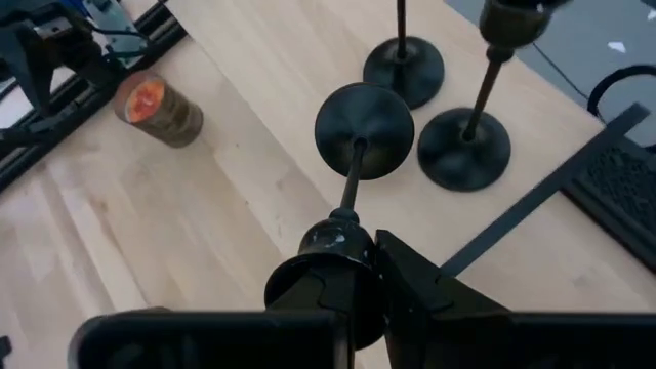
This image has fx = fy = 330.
Suppose the right side of the image were blacked out. Would the orange-filled jar be hidden?
Answer:
no
Which way should the orange-filled jar slide to reach the nearer side edge of the photo, right or left?
Answer:
left
